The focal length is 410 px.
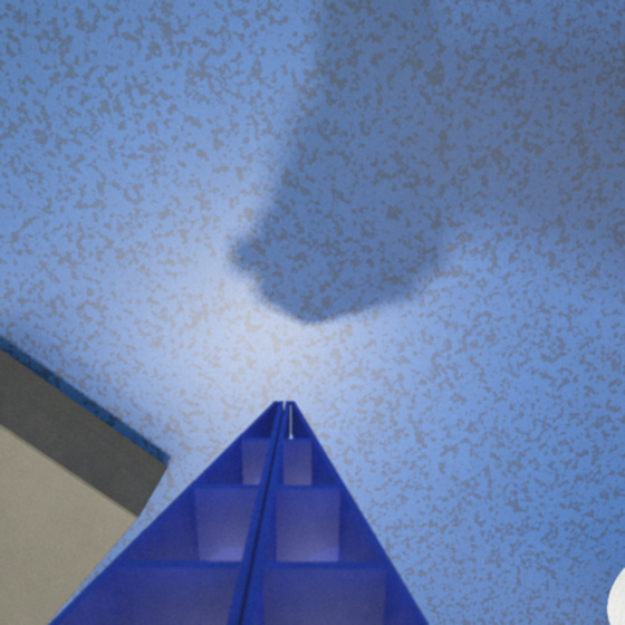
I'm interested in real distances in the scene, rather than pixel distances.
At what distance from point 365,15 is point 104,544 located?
27.8 centimetres

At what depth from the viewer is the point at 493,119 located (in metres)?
0.198

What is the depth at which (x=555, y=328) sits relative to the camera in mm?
220

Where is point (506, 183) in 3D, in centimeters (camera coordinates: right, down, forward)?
(9.7, -6.5, 20.4)

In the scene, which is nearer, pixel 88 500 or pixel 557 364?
pixel 88 500

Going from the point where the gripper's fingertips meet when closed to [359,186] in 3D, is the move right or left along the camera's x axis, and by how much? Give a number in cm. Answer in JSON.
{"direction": "right", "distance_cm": 3.3}

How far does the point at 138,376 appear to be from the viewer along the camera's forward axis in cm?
22.3

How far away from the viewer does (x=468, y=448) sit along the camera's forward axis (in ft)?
0.769

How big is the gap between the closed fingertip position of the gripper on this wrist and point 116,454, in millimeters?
126

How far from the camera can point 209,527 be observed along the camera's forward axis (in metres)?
0.090

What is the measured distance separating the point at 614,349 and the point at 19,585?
33.0 centimetres

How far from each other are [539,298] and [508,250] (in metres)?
0.032

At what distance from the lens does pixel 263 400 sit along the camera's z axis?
227 millimetres

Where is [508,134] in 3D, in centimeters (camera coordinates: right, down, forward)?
(9.6, -8.7, 20.0)

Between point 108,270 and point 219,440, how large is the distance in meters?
0.110

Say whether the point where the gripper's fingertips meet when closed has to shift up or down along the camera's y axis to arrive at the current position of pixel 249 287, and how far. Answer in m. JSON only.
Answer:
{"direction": "up", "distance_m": 0.049}

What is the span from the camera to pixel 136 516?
0.193m

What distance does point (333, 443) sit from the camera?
0.233 m

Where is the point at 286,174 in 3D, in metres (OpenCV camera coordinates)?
(-0.013, -0.068, 0.202)

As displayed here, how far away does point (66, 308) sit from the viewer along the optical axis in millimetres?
215

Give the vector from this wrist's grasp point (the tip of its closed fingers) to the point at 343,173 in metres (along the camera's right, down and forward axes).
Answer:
(0.025, -0.105, 0.062)

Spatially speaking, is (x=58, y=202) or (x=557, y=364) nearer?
(x=58, y=202)

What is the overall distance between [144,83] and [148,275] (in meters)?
0.091

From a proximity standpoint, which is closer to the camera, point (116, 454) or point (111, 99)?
point (111, 99)

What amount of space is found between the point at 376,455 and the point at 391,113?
18.3cm
